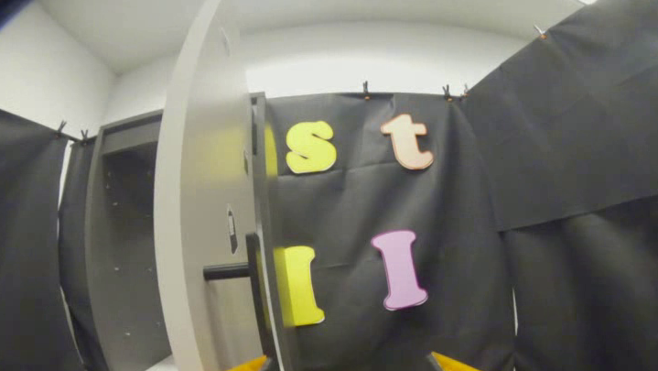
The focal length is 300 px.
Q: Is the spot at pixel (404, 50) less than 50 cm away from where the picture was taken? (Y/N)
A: N
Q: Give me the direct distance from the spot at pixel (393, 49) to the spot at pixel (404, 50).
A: 5.5 cm
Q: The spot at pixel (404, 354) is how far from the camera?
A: 79.3 cm
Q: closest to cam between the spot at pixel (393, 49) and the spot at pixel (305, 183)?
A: The spot at pixel (305, 183)
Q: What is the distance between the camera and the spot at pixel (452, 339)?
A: 79.9 cm
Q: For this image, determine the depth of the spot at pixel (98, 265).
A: 42.3 cm
